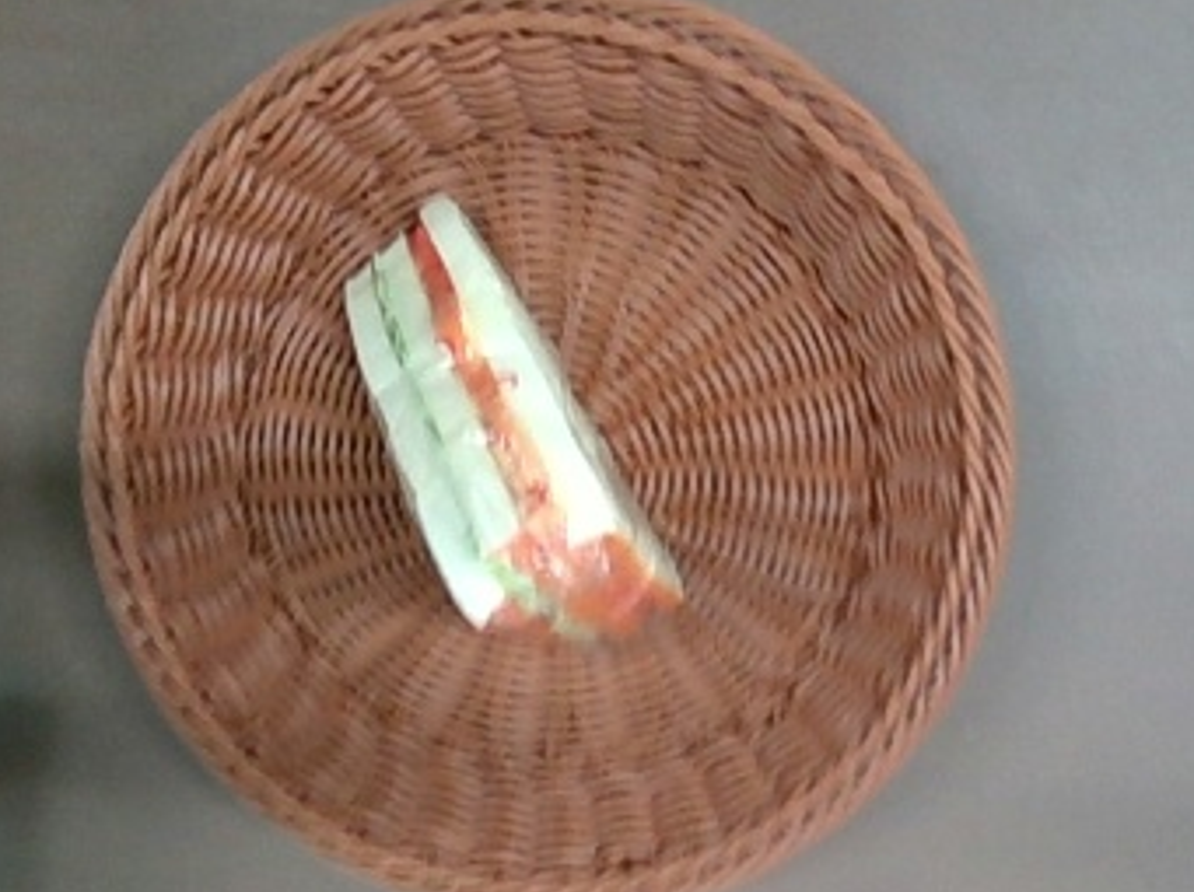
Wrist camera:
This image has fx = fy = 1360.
Would the gripper, opening to 70 cm, be too small for the whole basket seen at (796, 669)? True or false?
False
To be centred horizontally in the shot, must the whole basket seen at (796, 669) move to the right or to the left?
Left
